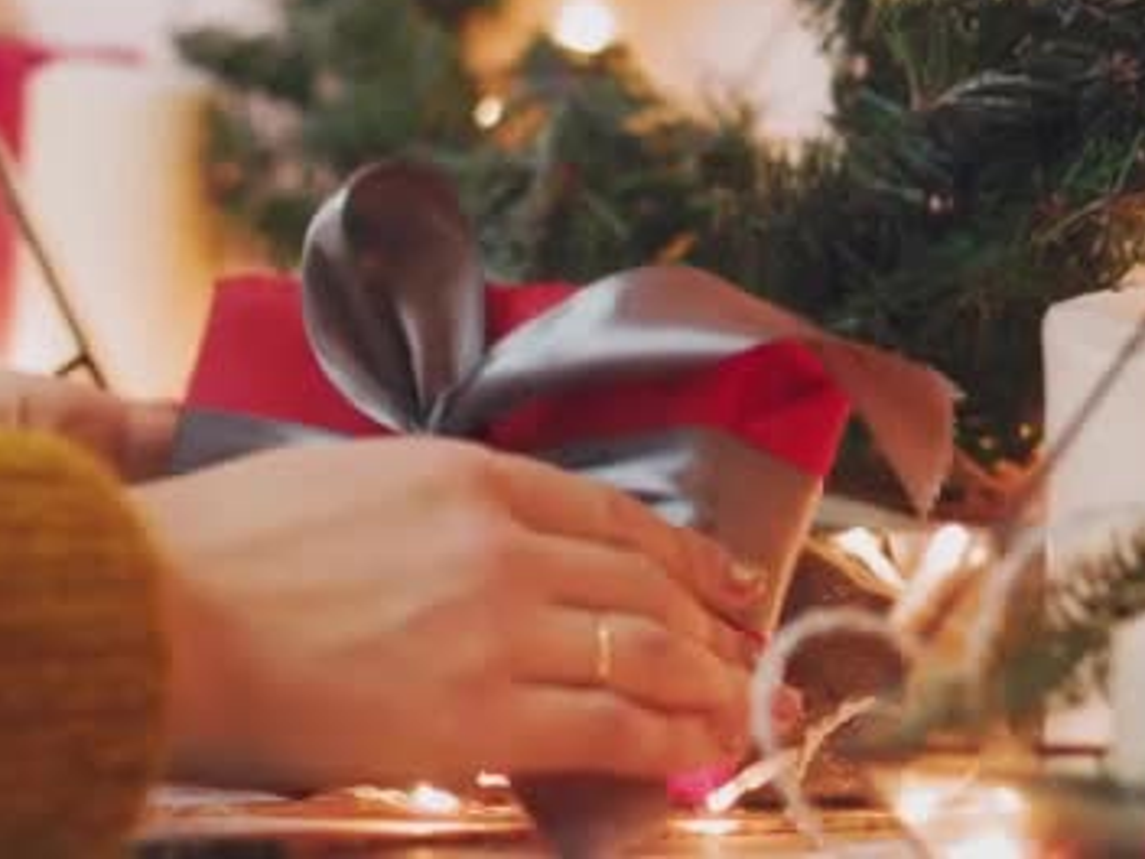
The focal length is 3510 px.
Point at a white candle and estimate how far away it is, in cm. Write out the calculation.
Location: (1114, 434)
Edges: (1081, 743), (1127, 291)
Apparent size = sqrt((1127 - 1081)^2 + (743 - 291)^2) = 454 px
Physical size ≈ 12.3 cm
Distance = focal length * physical size / apparent size = 3510 * 12.3 / 454 = 95.1 cm
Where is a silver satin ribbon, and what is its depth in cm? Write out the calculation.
Location: (590, 336)
Edges: (304, 310), (948, 414)
Apparent size = sqrt((948 - 304)^2 + (414 - 310)^2) = 652 px
Physical size ≈ 17.3 cm
Distance = focal length * physical size / apparent size = 3510 * 17.3 / 652 = 93.1 cm
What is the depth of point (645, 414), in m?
0.902
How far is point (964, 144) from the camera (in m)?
1.120
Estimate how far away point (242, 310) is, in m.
0.977
